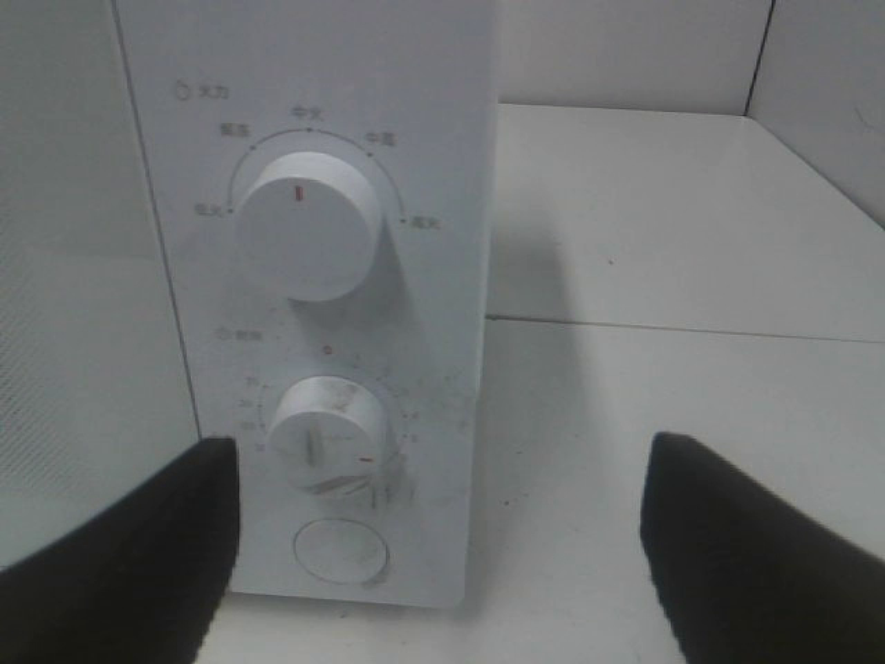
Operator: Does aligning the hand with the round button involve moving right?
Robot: No
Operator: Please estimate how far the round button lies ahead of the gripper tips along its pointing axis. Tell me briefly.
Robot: 0.110 meters.
